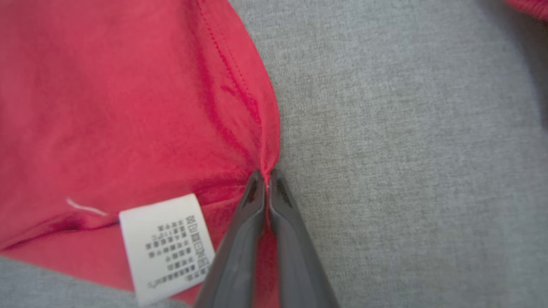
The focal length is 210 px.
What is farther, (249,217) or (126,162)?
(126,162)

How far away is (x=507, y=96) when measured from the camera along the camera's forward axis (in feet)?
0.29

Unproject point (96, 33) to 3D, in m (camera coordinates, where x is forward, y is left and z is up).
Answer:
(0.111, 0.098, 0.076)

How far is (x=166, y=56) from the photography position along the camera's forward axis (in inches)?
4.20

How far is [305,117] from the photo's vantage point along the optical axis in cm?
9.7

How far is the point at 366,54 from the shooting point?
0.318 ft

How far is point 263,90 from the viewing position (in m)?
0.10

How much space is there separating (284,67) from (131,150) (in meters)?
0.09

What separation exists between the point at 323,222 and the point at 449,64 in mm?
91

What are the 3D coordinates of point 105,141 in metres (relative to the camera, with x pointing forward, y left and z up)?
(0.106, 0.087, 0.015)

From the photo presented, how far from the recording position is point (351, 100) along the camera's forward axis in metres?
0.10

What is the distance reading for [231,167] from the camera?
101mm

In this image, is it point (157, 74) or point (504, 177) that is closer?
point (504, 177)

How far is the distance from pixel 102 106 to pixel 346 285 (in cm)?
14.9

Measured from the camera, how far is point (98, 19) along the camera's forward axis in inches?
4.37

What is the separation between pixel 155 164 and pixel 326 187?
0.08m

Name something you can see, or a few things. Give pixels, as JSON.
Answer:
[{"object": "white care label", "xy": [167, 246]}]
